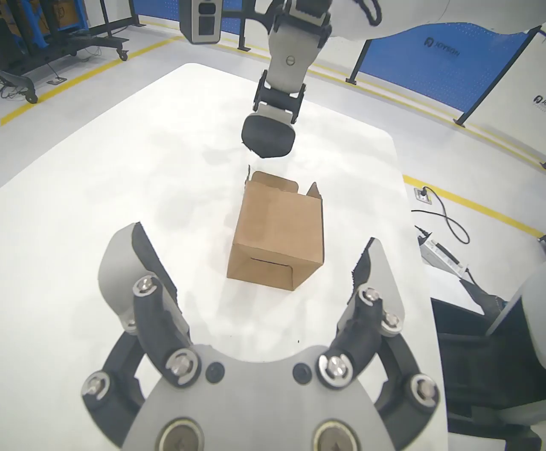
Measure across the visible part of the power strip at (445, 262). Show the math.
Real span ≈ 25.2 cm
Endpoints: (422, 243), (462, 276)
Apparent span = sqrt((462 - 422)^2 + (276 - 243)^2) = 52 px
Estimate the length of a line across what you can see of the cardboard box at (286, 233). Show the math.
Real span ≈ 8.1 cm
Endpoints: (237, 223), (323, 241)
Apparent span = sqrt((323 - 237)^2 + (241 - 223)^2) = 88 px
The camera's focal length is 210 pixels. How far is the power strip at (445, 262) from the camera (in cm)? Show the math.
Distance from the camera = focal length * real span / apparent span = 210 * 25.2 / 52 = 101.8 cm
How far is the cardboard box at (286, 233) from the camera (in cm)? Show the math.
Distance from the camera = focal length * real span / apparent span = 210 * 8.1 / 88 = 19.3 cm
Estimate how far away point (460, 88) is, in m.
2.17
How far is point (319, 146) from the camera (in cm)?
43.6
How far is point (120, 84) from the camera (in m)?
1.57
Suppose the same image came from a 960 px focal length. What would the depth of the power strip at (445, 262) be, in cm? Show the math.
Distance from the camera = focal length * real span / apparent span = 960 * 25.2 / 52 = 465.2 cm
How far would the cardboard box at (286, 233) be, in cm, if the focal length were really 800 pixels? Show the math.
Distance from the camera = focal length * real span / apparent span = 800 * 8.1 / 88 = 73.6 cm
